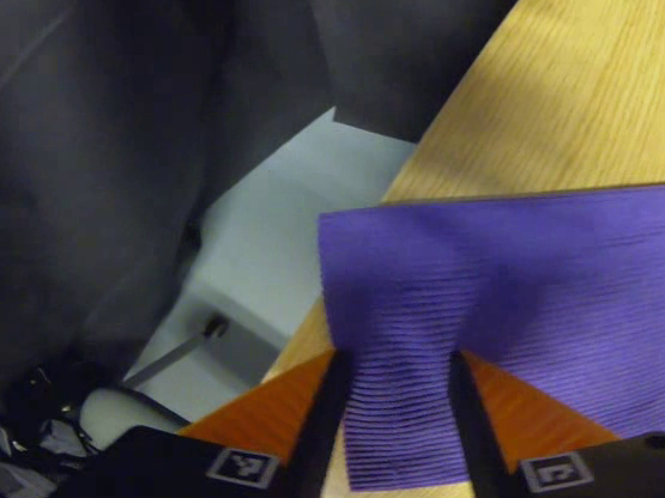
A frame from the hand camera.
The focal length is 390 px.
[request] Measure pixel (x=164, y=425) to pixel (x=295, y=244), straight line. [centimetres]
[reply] roughly 73.1 centimetres
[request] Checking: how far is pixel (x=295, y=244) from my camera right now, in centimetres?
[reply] roughly 107.5 centimetres
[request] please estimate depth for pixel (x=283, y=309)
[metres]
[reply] roughly 1.085 metres
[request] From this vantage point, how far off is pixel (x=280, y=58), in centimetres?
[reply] roughly 69.5 centimetres
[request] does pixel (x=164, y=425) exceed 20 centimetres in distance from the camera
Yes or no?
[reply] yes
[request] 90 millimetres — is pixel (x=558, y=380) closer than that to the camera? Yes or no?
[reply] no
